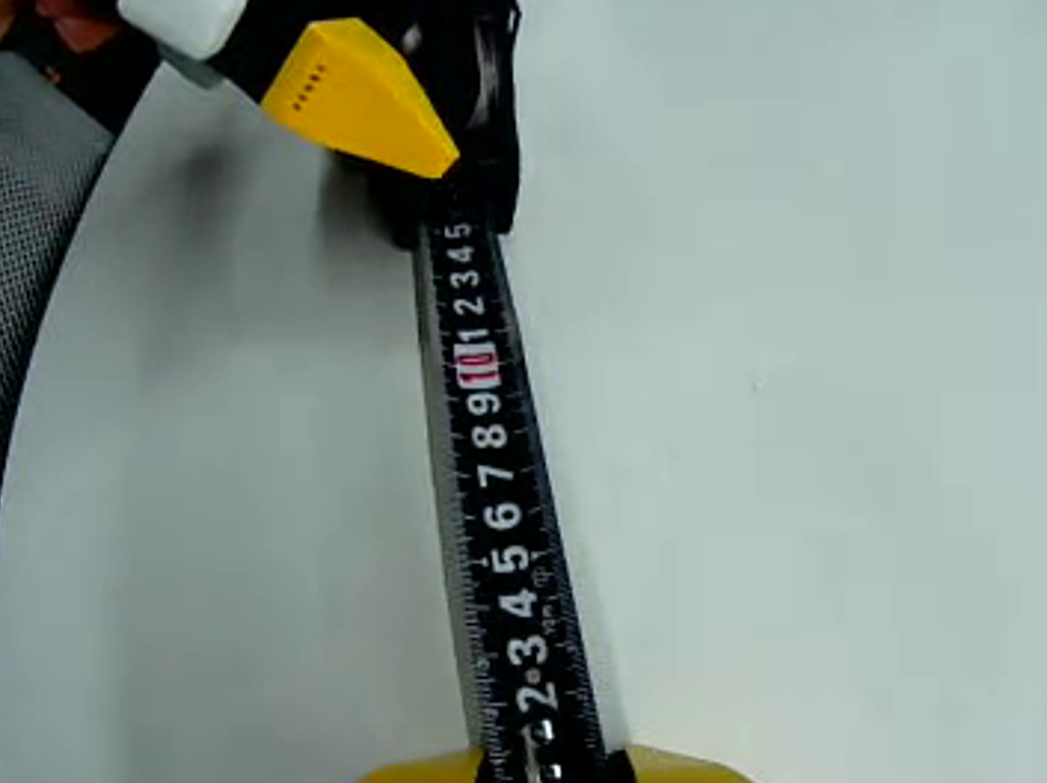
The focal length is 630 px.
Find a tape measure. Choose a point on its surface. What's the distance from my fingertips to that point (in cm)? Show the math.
Where the fingertips would meet: at (553, 743), depth ≈ 12.5 cm
Tape measure: at (517, 618), depth ≈ 11.8 cm
Ahead = object depth - fingertip depth = 11.8 - 12.5 = -0.7 cm
Right of the fingertips ≈ -0.7 cm
Down from the fingertips ≈ -3.1 cm
Straight-line distance = √(ahead² + right² + down²) = √((-0.7)² + (-0.7)² + (-3.1)²) = 3.3 cm
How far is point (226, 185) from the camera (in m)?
0.21
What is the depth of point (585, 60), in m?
0.23
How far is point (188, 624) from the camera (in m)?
0.14
